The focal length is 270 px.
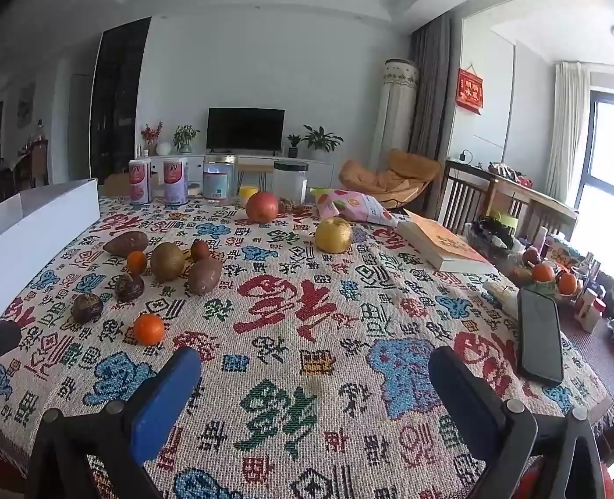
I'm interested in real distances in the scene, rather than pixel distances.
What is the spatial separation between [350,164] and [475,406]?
2.34 meters

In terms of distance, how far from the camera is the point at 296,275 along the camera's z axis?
38.0 centimetres

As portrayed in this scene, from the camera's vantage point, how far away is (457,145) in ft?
7.04

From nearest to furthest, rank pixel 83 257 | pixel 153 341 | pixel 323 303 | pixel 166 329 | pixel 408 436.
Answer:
1. pixel 408 436
2. pixel 153 341
3. pixel 166 329
4. pixel 323 303
5. pixel 83 257

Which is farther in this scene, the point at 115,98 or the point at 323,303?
the point at 115,98

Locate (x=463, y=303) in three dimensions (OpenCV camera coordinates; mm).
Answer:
(235, 77, 349)

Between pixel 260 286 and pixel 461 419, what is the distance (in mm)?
300

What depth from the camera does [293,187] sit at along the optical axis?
0.63 metres

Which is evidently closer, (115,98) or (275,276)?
(275,276)

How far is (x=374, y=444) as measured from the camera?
0.16 meters

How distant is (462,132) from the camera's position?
209.7cm

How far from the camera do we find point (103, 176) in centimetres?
271.3

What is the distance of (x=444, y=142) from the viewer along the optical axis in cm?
219.9

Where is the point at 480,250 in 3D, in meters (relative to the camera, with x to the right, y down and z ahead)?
(0.537, -0.006, 0.715)

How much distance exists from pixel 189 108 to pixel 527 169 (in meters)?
3.95

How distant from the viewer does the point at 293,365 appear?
230 millimetres

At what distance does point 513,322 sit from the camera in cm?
31.0

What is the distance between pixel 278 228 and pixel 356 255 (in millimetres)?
170

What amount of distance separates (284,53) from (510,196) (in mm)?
2873

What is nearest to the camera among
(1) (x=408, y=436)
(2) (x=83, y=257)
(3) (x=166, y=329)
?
(1) (x=408, y=436)

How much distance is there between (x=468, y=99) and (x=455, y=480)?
277.4cm

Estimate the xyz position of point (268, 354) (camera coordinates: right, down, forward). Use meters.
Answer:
(-0.037, 0.099, 0.239)

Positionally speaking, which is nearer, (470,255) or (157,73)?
(470,255)
